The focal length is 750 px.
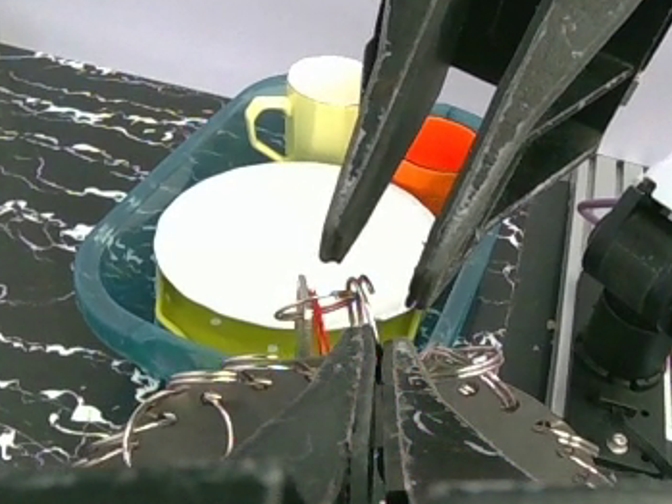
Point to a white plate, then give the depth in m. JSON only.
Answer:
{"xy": [258, 243], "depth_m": 0.539}

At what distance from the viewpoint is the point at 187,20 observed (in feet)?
2.785

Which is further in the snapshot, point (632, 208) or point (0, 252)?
point (0, 252)

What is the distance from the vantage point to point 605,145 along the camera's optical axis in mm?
802

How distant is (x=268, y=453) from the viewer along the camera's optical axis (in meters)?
0.087

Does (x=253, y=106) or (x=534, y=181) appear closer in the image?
(x=534, y=181)

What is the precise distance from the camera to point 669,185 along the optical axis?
1.509ft

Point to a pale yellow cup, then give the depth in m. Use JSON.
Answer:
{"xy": [324, 100], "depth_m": 0.620}

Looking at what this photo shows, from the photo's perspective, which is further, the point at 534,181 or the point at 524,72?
the point at 534,181

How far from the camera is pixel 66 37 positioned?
0.912 metres

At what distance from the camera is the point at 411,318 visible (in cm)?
50.7

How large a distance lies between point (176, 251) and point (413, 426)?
0.443 meters

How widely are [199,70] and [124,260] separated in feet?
1.361

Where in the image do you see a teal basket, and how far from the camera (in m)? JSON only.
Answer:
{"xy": [118, 274], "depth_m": 0.506}

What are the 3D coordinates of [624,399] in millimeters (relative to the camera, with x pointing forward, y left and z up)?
(528, -209, -107)

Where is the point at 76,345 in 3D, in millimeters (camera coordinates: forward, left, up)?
(544, 183, -66)

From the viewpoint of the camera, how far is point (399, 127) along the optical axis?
15.9 centimetres

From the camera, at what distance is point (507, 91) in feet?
0.470

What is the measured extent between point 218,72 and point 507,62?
72.0 centimetres

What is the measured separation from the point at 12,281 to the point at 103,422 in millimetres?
158
